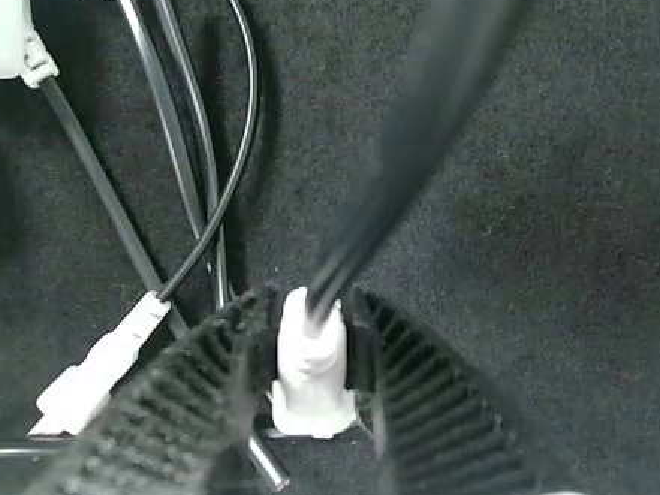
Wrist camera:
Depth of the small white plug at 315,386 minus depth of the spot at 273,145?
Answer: -5.9 cm.
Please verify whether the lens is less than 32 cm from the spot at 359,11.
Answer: Yes.
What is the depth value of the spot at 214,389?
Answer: 10.5 cm.
